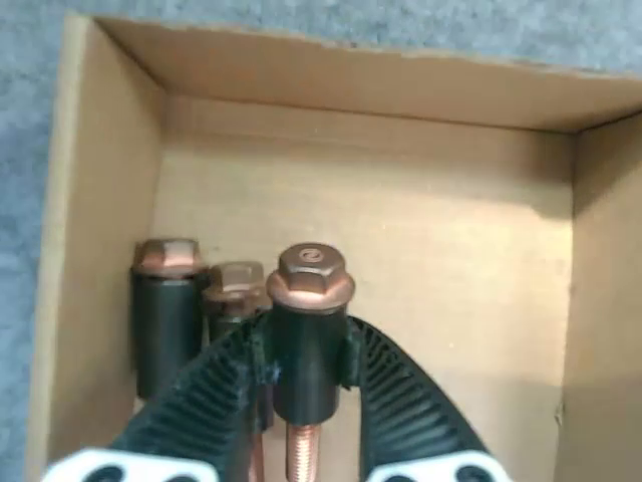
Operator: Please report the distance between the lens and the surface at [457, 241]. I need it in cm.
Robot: Approximately 15.7cm.
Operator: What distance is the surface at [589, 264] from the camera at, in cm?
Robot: Approximately 15.1cm.
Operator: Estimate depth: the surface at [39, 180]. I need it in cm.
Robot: Approximately 14.4cm.
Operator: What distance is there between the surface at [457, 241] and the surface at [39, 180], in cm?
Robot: Approximately 13.8cm.
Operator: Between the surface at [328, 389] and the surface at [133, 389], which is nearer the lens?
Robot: The surface at [328, 389].
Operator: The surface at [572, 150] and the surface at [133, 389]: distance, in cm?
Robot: Approximately 16.7cm.
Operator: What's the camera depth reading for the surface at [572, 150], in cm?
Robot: Approximately 16.1cm.
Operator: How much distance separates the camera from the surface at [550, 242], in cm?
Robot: Approximately 16.0cm.
